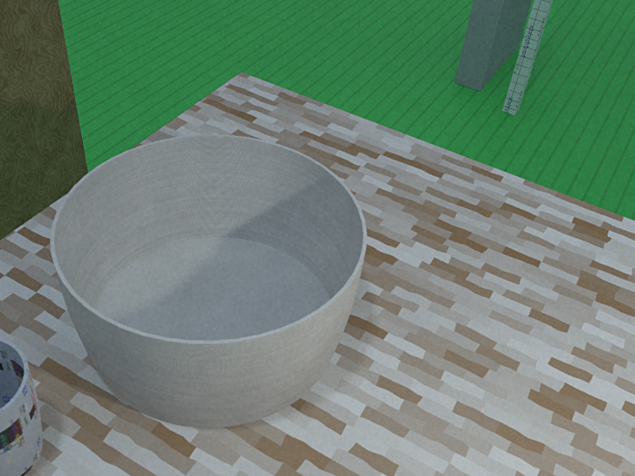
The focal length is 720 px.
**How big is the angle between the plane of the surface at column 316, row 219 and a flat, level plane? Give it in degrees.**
84°.

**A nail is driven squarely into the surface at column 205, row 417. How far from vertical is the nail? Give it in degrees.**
80°.

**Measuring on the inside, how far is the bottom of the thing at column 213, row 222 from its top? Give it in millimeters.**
99 mm.

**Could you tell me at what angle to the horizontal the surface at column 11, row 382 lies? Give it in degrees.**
86°.

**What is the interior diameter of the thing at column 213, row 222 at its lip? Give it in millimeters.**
208 mm.

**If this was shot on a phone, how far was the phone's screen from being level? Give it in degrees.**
48°.

